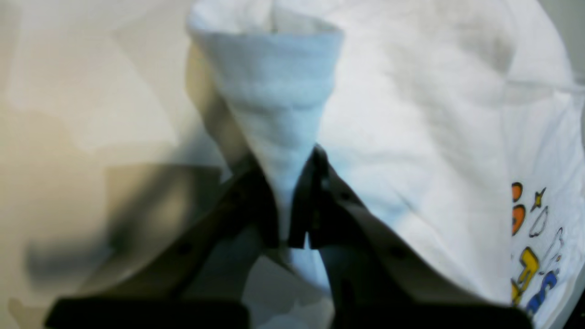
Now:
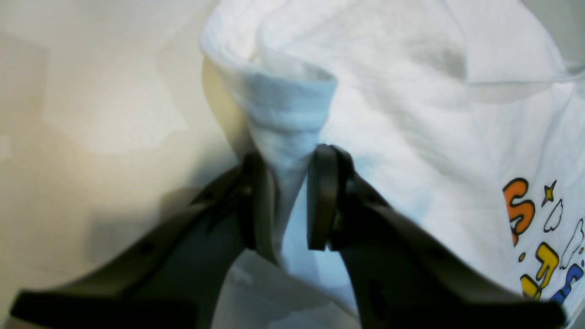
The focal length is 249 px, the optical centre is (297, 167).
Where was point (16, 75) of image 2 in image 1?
out of view
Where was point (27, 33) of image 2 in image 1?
out of view
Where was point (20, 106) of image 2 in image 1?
out of view
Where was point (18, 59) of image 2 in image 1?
out of view
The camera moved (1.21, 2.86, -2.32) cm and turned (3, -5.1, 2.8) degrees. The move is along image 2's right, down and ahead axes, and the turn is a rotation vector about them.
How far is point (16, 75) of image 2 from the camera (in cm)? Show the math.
Match in image 1: out of view, so can't triangulate
Depth by eye ≈ 10.7 cm
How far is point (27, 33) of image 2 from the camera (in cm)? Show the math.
Match in image 1: out of view, so can't triangulate
Depth by eye ≈ 10.5 cm
